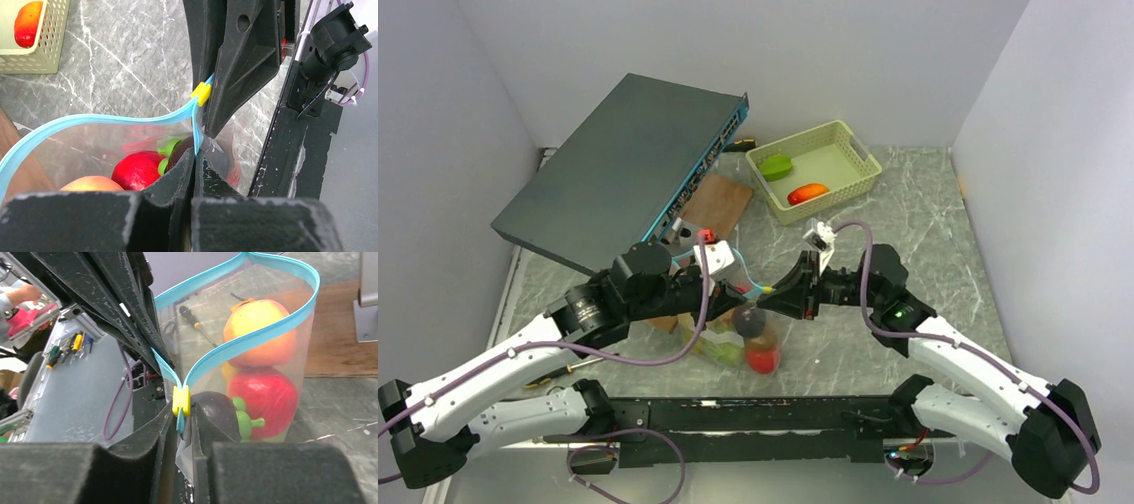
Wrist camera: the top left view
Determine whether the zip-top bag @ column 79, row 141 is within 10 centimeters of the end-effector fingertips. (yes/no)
no
